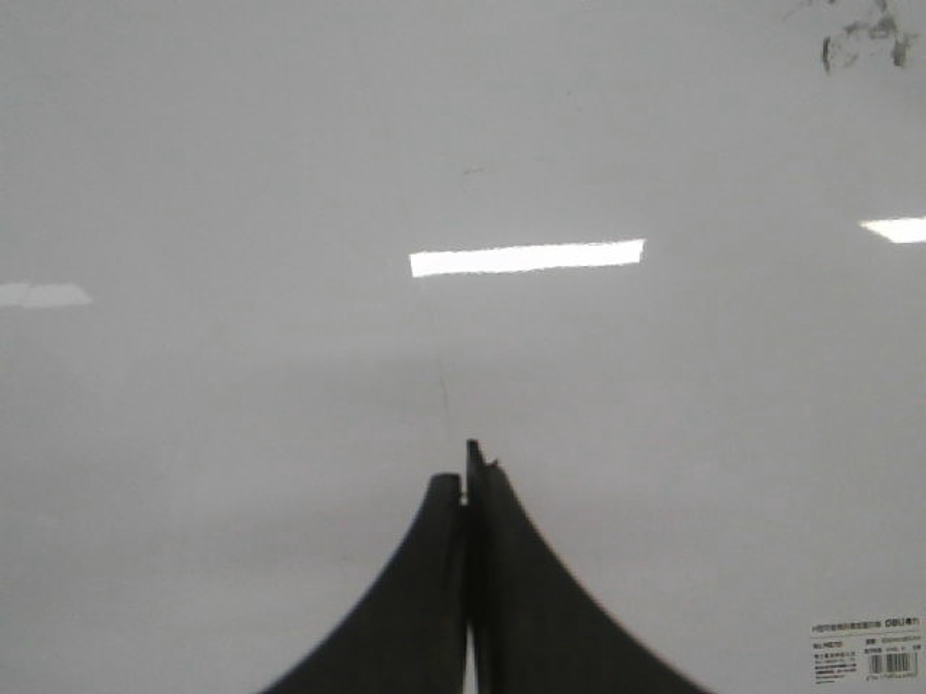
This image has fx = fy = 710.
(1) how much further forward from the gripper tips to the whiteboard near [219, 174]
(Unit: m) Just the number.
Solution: 0.225
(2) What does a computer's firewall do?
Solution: It filters network traffic.
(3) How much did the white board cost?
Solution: I can't tell its price from the photo.
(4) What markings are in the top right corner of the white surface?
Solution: There are some dark, patchy smudges there.
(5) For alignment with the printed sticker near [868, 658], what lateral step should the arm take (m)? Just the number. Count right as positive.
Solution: +0.176
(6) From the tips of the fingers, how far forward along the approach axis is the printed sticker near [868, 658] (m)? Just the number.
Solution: 0.148
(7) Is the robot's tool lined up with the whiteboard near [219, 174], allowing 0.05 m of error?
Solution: No.
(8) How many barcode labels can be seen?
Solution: There is one barcode label.
